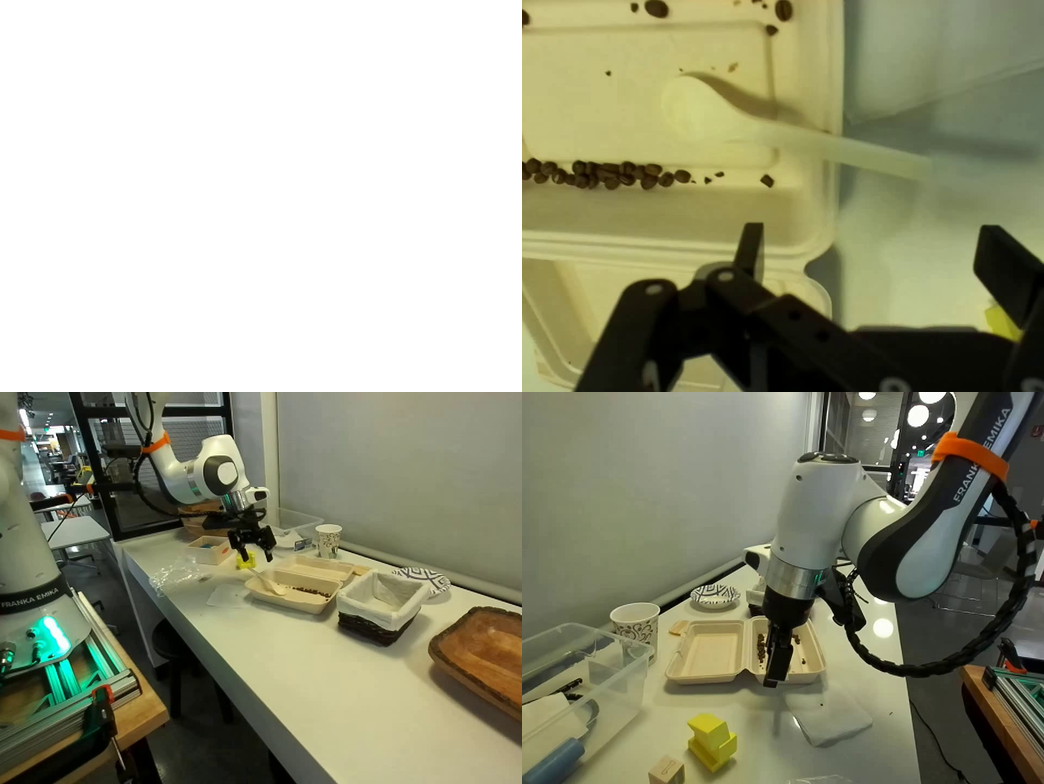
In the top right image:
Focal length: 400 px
The z-distance from the camera to the spot at (908, 203) is 22.6 cm.
The camera depth at the white plastic spoon @ (705, 116) is 22.1 cm.
The white plastic spoon @ (705, 116) and the spot at (748, 215) sit about 6.0 cm from each other.
Of the spot at (561, 272) and the spot at (666, 62), the one in front from the camera's view is the spot at (666, 62).
The distance from the camera to the spot at (525, 323) is 30.0 cm.
